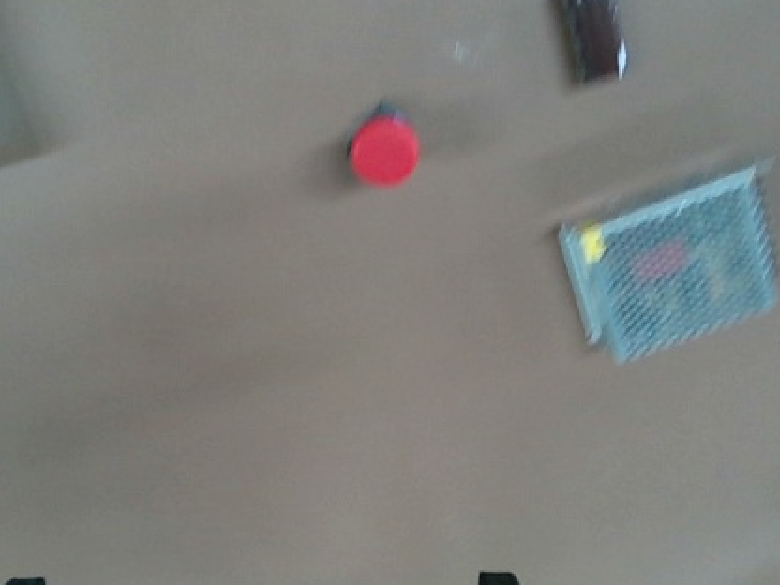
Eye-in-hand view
| the red button at [385, 150] depth value (meters) | 0.412 |
| gripper opening for the red button at [385, 150] (meters) | 0.040 |
